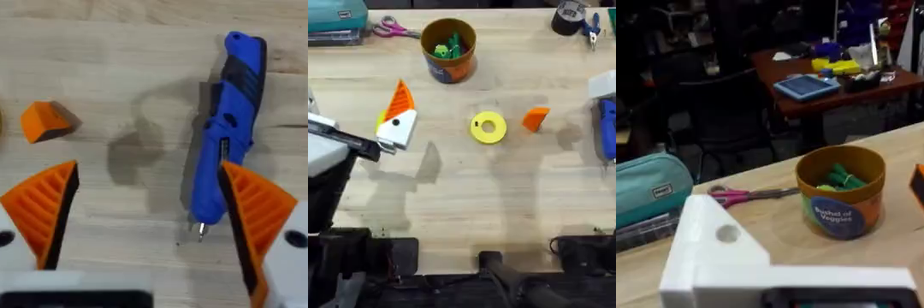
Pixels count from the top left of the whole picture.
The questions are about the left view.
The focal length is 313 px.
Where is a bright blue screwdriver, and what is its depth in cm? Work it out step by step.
Position in the image: (229, 128)
Edges: (210, 225), (247, 35)
Size in pixels = √((247 − 210)² + (225 − 35)²) = 194 px
True size ≈ 20.1 cm
Depth = focal length × true size / size in pixels = 313 × 20.1 / 194 = 32.4 cm
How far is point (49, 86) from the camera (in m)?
0.362
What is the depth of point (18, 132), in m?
0.370
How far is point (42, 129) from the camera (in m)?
0.278
